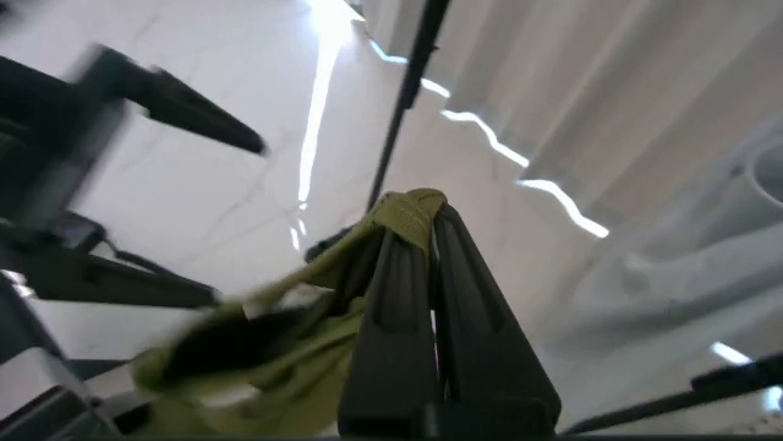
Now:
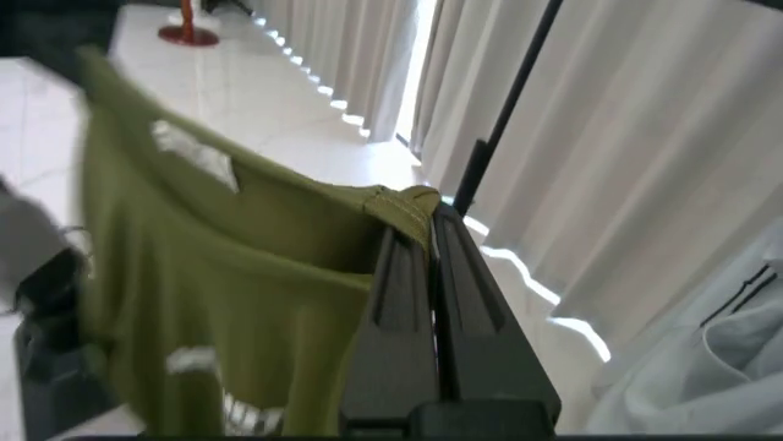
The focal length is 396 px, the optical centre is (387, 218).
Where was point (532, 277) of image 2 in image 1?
[499, 140]
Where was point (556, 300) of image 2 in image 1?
[524, 163]
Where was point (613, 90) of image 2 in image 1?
out of view
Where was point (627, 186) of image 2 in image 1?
[609, 21]
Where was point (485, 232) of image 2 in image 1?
[446, 94]
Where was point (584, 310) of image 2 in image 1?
[553, 171]
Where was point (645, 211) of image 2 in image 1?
[628, 50]
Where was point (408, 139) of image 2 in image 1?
out of view
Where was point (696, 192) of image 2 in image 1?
[691, 20]
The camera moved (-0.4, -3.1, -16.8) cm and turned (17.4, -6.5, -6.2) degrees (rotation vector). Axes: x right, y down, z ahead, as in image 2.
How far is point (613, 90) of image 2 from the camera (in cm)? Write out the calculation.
Match in image 1: out of view, so can't triangulate
Depth ≈ 124.7 cm
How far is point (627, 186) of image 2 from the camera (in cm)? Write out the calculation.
Match in image 1: (609, 21)
Lens distortion: small
With the camera's turn undone = (609, 21) rotated by (-17.4, 6.5, 6.2) degrees = (662, 172)
Shift in x = 662 − 627 = 35 px
Pixels from centre = 662 − 387 = 275 px
Depth = (focal length × move right − pixels from centre × move ahead) ÷ shift = (396 × (-0.4) − 275 × (-16.8)) ÷ 35 = (-158.4 − (-4620)) ÷ 35 = 4461.6 ÷ 35 = 127.5 cm
